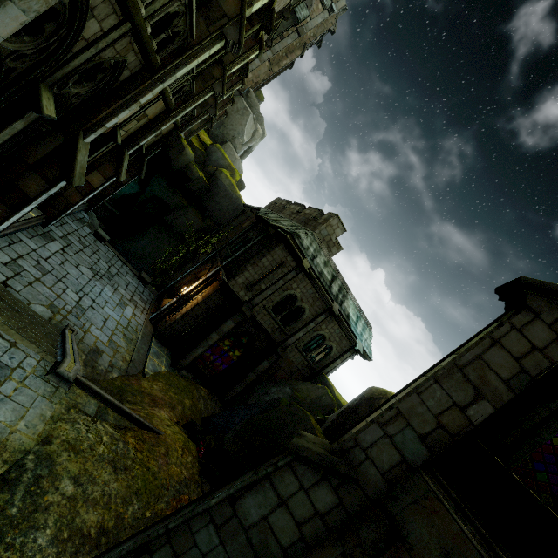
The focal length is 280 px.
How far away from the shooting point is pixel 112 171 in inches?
548

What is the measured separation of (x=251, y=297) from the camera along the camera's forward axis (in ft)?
53.9

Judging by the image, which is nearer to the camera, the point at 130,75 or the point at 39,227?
the point at 130,75

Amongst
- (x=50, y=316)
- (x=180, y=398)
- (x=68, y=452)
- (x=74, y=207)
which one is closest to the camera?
(x=68, y=452)

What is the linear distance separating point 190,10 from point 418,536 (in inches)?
428

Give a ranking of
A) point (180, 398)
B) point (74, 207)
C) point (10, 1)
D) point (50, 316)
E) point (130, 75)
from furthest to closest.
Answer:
point (74, 207), point (180, 398), point (50, 316), point (130, 75), point (10, 1)

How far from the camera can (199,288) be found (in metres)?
17.2

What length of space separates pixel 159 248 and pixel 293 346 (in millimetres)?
14810

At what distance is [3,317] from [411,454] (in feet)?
31.7

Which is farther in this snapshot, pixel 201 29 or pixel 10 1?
pixel 201 29

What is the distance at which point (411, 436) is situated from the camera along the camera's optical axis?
3926 millimetres

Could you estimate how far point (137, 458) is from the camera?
22.9ft

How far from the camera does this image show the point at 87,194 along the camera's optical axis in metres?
13.9

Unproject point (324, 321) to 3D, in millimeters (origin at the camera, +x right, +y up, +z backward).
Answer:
(3010, -2780, -18344)

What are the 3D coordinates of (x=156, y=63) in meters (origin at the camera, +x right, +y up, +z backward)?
(-3.51, 6.18, -7.98)

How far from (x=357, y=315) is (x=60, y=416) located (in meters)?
17.4

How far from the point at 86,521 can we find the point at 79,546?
38cm

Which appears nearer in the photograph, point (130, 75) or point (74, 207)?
point (130, 75)

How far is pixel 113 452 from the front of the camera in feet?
21.6

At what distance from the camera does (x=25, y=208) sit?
8812mm

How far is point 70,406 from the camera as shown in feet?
22.0

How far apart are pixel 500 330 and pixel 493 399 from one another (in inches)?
38.7

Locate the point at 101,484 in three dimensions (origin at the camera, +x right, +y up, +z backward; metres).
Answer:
(-3.74, -4.33, -5.89)
